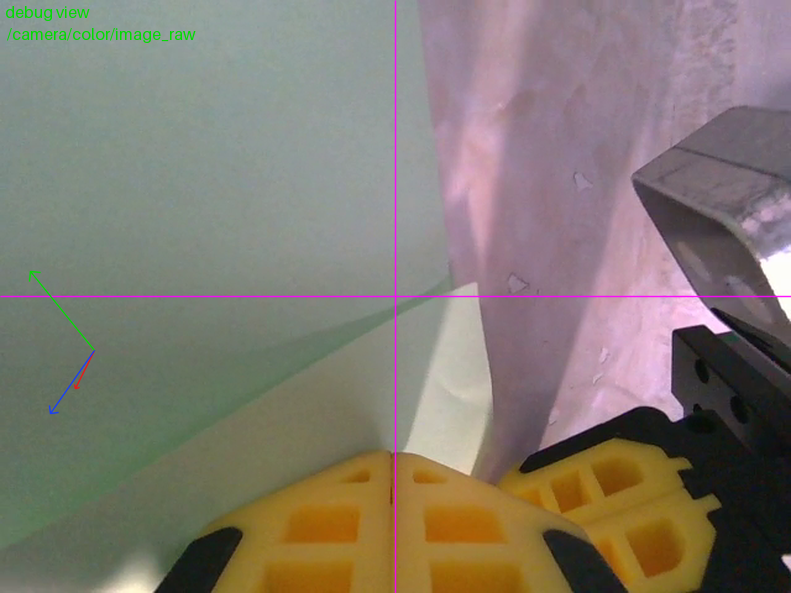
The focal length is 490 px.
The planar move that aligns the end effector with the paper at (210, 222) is 0.026 metres to the left and 0.052 metres up.
